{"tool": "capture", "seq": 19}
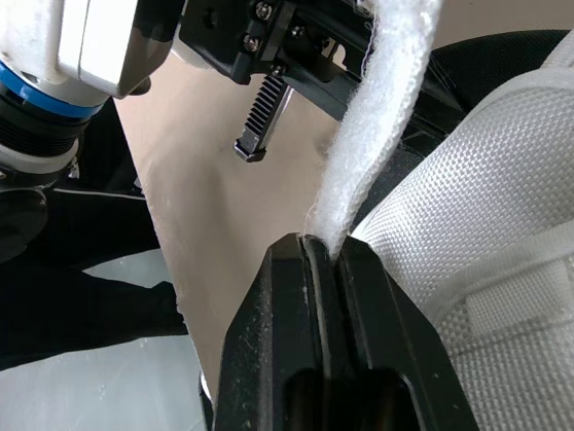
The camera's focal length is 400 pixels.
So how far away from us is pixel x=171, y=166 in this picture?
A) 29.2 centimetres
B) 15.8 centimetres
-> A) 29.2 centimetres
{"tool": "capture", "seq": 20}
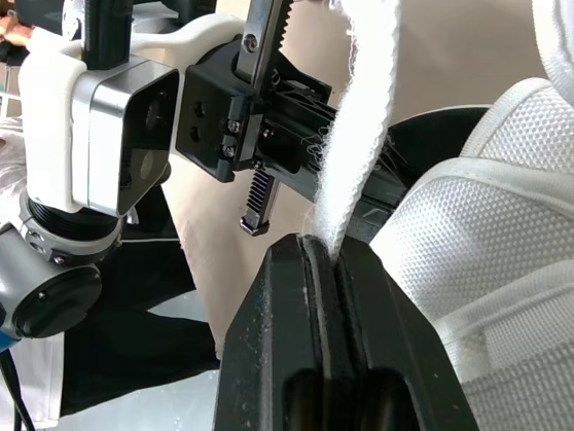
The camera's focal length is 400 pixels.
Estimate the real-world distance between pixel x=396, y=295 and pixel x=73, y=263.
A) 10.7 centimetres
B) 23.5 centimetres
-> B) 23.5 centimetres
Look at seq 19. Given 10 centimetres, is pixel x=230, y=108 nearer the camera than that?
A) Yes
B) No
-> B) No
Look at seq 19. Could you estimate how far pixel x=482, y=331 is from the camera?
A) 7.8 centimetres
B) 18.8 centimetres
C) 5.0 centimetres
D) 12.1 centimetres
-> A) 7.8 centimetres
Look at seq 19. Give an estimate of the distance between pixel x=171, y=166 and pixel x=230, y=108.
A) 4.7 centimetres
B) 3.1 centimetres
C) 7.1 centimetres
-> C) 7.1 centimetres
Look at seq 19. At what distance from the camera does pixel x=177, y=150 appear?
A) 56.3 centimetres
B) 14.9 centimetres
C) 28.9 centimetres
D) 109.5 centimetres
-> C) 28.9 centimetres
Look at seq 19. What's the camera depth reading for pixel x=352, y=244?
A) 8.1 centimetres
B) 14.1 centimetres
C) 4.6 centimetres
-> A) 8.1 centimetres
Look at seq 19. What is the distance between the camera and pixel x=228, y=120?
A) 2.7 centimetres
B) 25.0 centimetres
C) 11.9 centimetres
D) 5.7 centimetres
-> B) 25.0 centimetres
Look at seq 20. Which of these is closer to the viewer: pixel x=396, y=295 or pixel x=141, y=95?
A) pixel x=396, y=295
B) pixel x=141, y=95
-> A) pixel x=396, y=295
